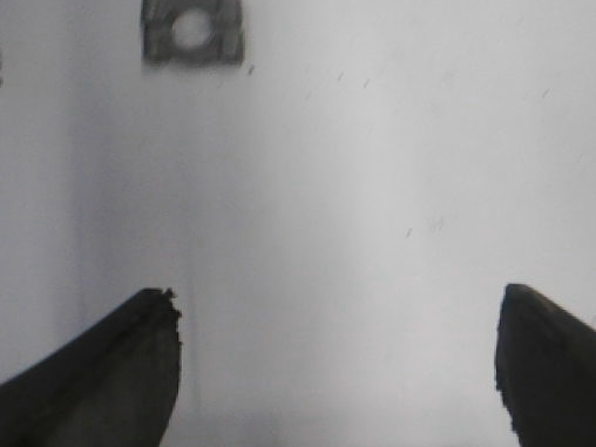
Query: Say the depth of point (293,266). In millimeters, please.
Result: 296 mm
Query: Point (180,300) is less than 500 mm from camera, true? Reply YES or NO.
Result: YES
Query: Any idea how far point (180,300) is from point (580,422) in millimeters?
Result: 243 mm
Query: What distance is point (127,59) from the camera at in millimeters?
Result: 315 mm
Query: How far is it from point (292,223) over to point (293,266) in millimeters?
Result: 22 mm
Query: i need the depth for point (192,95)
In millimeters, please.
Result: 308 mm
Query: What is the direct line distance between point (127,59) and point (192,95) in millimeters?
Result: 42 mm
